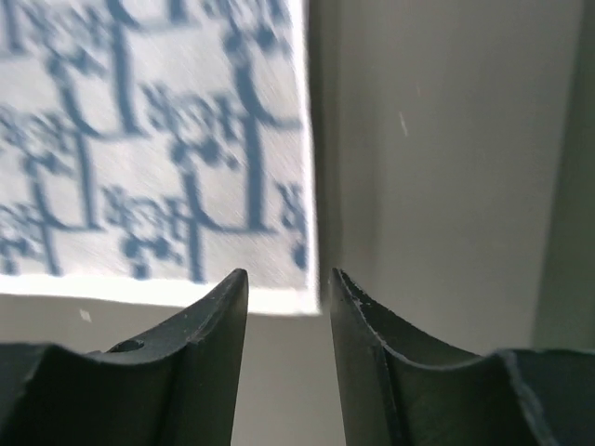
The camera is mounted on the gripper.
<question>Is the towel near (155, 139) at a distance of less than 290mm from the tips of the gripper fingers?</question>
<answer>Yes</answer>
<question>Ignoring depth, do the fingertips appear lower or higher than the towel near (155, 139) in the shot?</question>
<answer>Lower</answer>
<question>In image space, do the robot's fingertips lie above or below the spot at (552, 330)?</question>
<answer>Above</answer>
